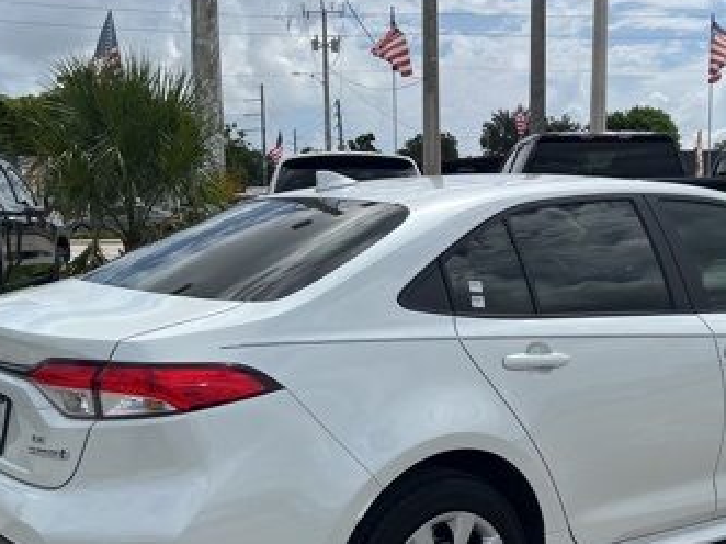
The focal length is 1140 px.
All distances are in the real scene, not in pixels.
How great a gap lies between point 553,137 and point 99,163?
15.4 ft

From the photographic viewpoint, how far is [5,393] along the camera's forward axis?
3.41 meters

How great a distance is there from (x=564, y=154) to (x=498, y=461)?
866 centimetres

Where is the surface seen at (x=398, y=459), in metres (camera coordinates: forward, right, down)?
(3.20, 0.10, 0.53)

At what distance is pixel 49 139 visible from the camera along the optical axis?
1224 centimetres

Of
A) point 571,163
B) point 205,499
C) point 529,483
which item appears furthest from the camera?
point 571,163

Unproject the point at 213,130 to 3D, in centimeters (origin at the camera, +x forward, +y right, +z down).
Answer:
(1318, -168, -159)

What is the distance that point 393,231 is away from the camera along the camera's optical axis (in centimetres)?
361

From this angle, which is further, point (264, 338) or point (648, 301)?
point (648, 301)

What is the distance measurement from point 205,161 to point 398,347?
9639mm

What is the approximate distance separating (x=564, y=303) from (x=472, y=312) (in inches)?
15.5

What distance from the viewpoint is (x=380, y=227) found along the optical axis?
145 inches

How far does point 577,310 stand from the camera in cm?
376

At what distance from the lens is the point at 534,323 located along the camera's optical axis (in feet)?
11.9

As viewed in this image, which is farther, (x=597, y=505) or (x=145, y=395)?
(x=597, y=505)

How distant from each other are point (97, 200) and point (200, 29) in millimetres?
3275

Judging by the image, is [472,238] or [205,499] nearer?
[205,499]

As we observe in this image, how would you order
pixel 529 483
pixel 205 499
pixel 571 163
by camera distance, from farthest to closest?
pixel 571 163, pixel 529 483, pixel 205 499

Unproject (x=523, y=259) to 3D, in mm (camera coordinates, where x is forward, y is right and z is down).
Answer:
(3757, 531, -40)

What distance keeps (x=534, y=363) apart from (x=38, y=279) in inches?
408

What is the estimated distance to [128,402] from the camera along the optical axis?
3.05 m

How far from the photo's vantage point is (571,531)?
3.67m

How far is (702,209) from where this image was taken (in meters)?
4.29
